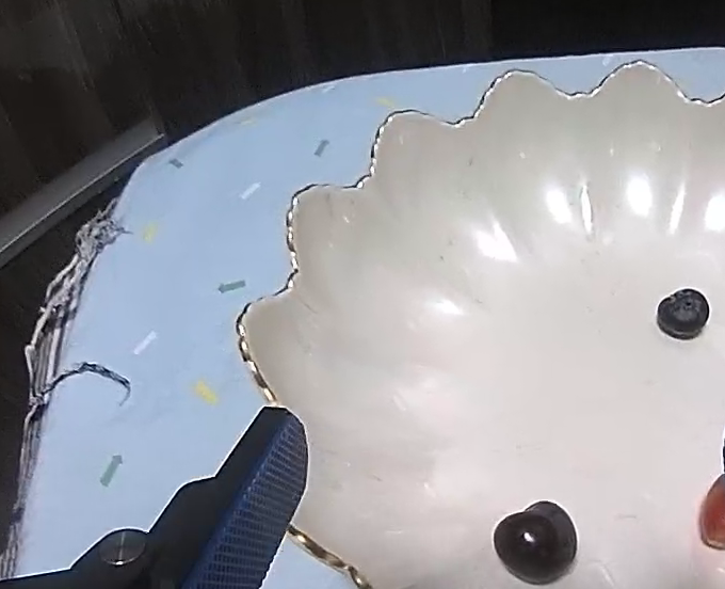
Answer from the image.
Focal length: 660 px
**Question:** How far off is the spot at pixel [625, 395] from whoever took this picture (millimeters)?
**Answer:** approx. 243mm

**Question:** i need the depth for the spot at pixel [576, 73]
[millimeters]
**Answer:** approx. 394mm

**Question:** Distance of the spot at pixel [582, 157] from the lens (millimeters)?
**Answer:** approx. 294mm

